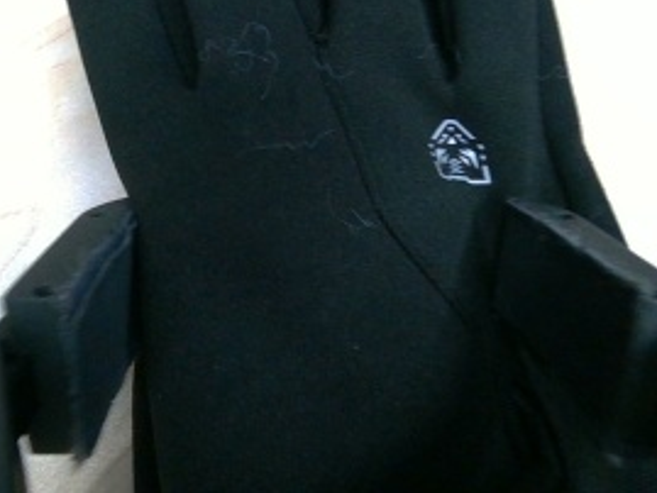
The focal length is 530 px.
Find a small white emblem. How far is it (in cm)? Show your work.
Pixel: (457, 150)
Opposite edges: (435, 134), (485, 184)
Span in pixels = √((485 - 435)² + (184 - 134)²) = 71 px
True span ≈ 1.3 cm
Depth = focal length × true span / span in pixels = 530 × 1.3 / 71 = 9.7 cm
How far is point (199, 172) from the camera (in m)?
0.09
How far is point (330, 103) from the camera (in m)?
0.10
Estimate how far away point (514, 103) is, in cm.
10.2
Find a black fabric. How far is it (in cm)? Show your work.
Pixel: (321, 42)
Opposite edges: (140, 238), (585, 156)
Span in pixels = √((585 - 140)² + (238 - 156)²) = 452 px
True span ≈ 8.5 cm
Depth = focal length × true span / span in pixels = 530 × 8.5 / 452 = 10.0 cm
